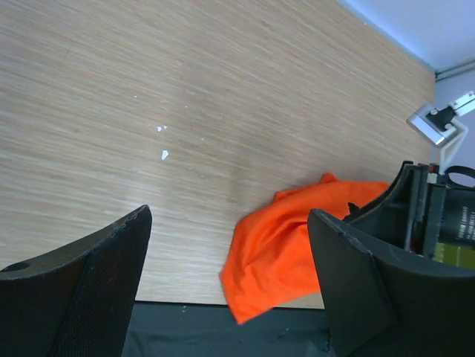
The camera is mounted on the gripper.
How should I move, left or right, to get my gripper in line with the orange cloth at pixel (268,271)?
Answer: Easy: right.
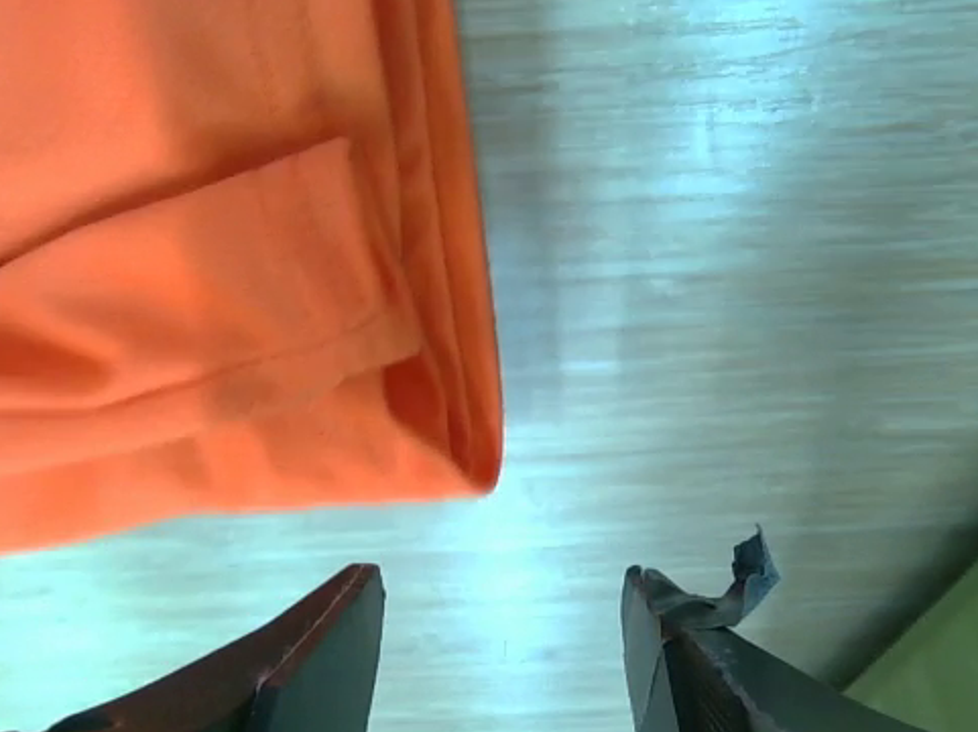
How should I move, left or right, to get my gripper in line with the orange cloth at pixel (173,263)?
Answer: Easy: left.
